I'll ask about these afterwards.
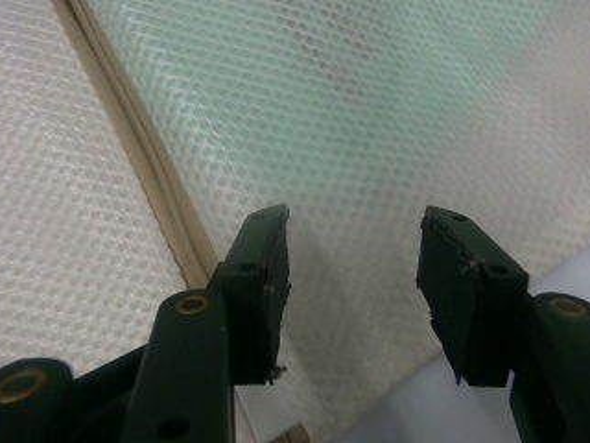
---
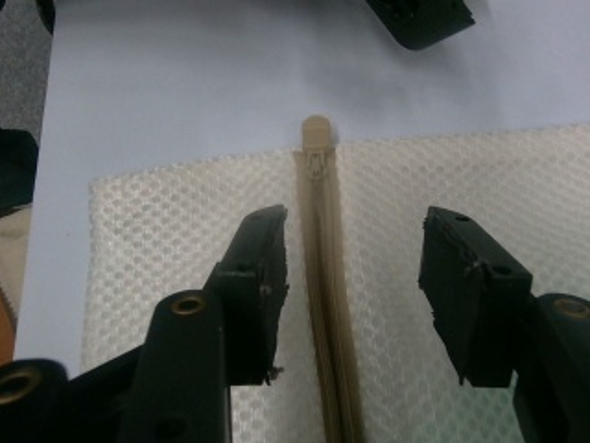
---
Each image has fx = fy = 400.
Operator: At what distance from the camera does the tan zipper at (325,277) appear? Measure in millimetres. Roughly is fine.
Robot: Roughly 134 mm.
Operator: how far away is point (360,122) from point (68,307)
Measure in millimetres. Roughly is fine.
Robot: Roughly 126 mm.
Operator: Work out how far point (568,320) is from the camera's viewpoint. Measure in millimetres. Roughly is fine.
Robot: Roughly 62 mm.
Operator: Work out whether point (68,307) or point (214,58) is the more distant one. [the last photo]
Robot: Point (214,58).
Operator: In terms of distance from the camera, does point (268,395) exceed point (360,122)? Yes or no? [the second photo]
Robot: No.
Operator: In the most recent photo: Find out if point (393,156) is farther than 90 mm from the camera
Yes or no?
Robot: Yes.
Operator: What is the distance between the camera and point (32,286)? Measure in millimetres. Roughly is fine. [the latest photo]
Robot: Roughly 145 mm.
